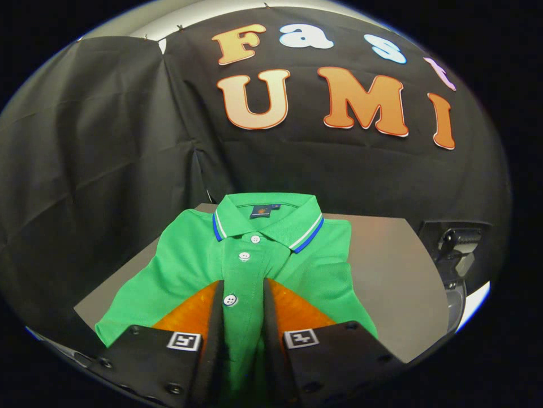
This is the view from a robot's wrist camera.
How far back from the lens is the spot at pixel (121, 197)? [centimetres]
Roughly 60.3 cm.
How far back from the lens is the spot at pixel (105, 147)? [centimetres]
Roughly 48.6 cm.
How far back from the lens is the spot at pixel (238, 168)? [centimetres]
Roughly 96.5 cm.
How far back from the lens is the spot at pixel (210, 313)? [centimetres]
Roughly 8.4 cm.
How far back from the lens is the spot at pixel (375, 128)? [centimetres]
Roughly 64.2 cm.
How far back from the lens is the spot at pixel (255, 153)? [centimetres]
Roughly 89.0 cm.
